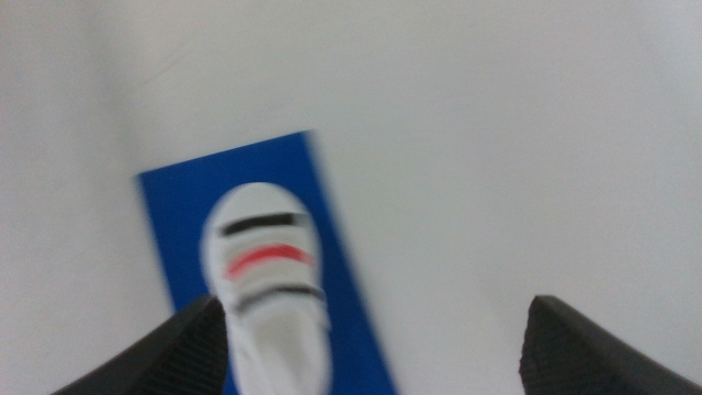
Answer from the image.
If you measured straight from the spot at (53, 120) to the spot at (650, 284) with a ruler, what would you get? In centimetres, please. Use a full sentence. As the crow flies, the spot at (53, 120) to the spot at (650, 284) is 40.1 cm.
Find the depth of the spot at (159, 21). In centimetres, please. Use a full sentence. Relative to the camera, the spot at (159, 21) sits at a depth of 32.6 cm.
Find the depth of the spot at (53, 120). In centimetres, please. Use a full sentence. The distance between the lens and the spot at (53, 120) is 29.3 cm.
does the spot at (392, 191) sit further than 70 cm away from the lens no
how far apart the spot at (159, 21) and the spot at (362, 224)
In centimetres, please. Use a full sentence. From the spot at (159, 21) to the spot at (362, 224) it is 18.8 cm.
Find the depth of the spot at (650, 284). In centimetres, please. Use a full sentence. Relative to the camera, the spot at (650, 284) sits at a depth of 34.7 cm.
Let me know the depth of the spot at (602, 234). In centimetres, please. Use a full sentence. The camera sees the spot at (602, 234) at a depth of 35.0 cm.
